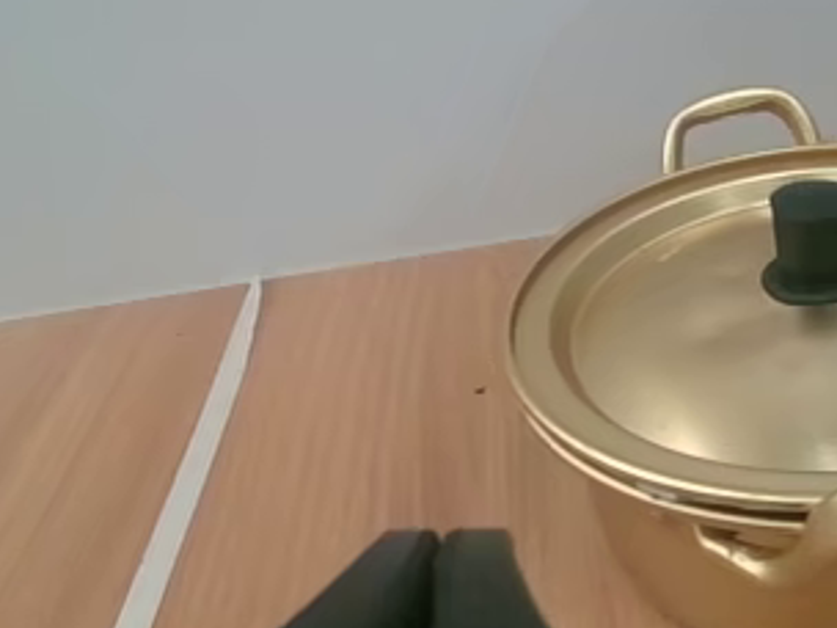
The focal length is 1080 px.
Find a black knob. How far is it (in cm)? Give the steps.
Location: (816, 213)
Edges: (816, 180), (816, 304)
Size in the image = 304 - 180 = 124 px
Physical size ≈ 3.1 cm
Depth = focal length · physical size / size in the image = 1080 · 3.1 / 124 = 27.0 cm
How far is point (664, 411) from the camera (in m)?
0.256
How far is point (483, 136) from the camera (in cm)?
47.2
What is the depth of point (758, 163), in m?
0.351
